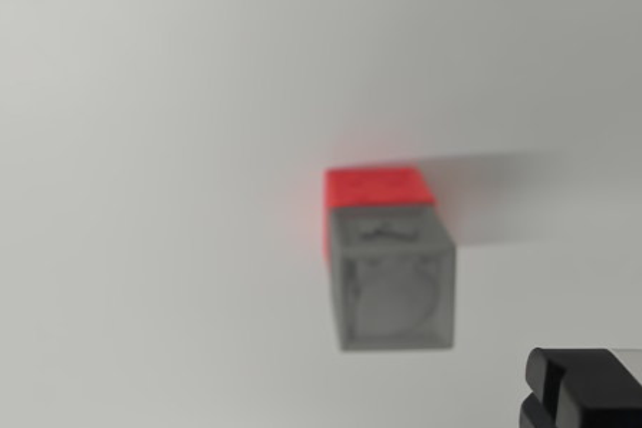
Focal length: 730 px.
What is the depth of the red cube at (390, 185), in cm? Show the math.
Actual span ≈ 5.8 cm
Endpoints: (323, 188), (427, 184)
Apparent span = √((427 − 323)² + (188 − 184)²) = 104 px
Distance from the camera = focal length × actual span ÷ apparent span = 730 × 5.8 ÷ 104 = 40.7 cm
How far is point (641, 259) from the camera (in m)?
0.443
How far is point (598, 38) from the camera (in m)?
0.402
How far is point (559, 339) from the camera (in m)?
0.461
